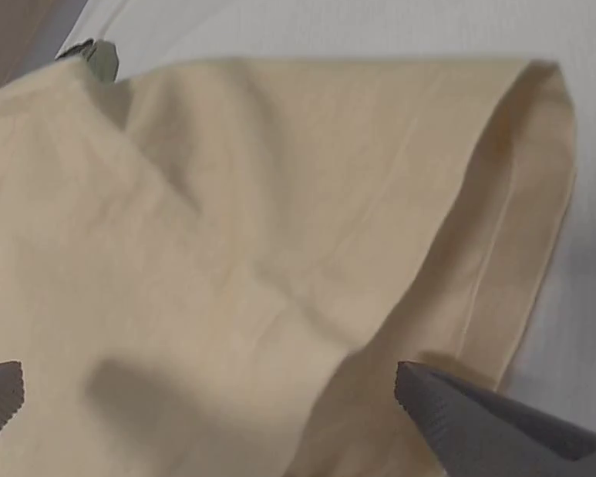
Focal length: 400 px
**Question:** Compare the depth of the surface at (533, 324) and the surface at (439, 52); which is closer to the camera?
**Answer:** The surface at (533, 324).

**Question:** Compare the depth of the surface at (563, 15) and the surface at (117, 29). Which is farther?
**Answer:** The surface at (117, 29).

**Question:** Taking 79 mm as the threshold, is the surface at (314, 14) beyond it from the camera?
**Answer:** Yes.

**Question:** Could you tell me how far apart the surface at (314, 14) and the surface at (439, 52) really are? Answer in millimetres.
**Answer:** 87 mm.

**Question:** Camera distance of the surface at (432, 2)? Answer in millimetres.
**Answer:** 143 mm.

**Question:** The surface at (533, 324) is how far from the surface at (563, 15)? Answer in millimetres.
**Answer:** 93 mm.

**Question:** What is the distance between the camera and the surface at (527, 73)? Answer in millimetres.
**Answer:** 104 mm.

